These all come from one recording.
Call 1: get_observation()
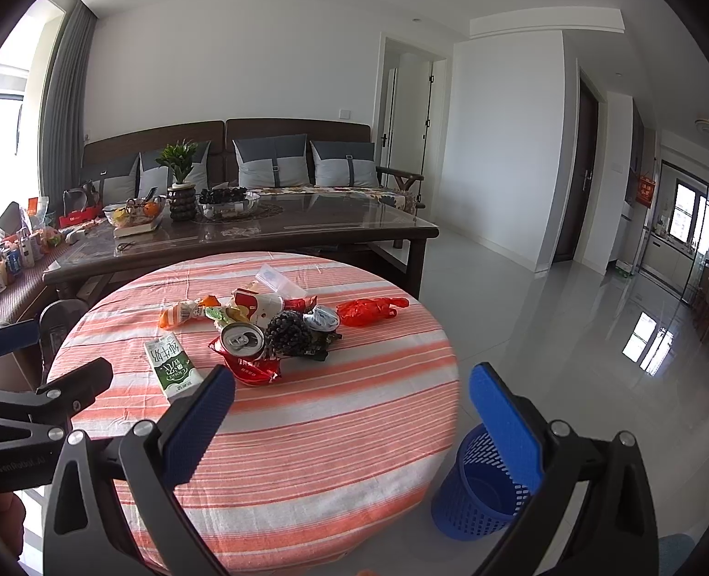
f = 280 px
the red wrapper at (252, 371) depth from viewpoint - 31.4 cm.
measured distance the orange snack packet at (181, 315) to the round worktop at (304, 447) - 28.1 cm.
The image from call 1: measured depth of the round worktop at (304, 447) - 24.7 cm.
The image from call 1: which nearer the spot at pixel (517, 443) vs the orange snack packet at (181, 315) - The spot at pixel (517, 443).
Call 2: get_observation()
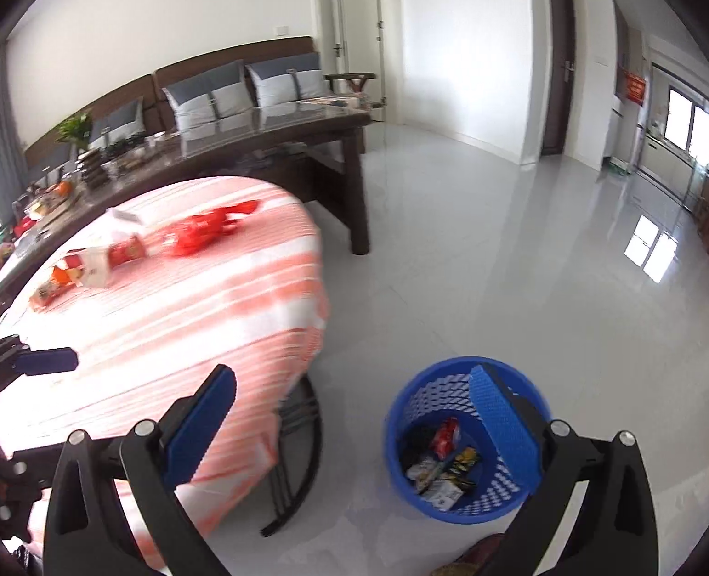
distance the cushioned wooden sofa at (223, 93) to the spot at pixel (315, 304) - 206.5 cm.
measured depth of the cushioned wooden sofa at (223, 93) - 148.4 cm.
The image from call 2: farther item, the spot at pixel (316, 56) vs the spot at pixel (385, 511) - The spot at pixel (316, 56).
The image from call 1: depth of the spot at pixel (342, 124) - 223.6 cm.
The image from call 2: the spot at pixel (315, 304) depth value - 22.9 cm.
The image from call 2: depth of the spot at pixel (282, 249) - 27.0 cm.
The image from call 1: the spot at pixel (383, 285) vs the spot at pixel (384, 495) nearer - The spot at pixel (384, 495).
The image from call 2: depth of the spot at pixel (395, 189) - 141.2 cm.
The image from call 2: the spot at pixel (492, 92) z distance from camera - 165.1 cm.
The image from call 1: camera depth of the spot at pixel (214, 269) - 59.6 cm.
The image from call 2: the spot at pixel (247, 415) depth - 14.9 cm.
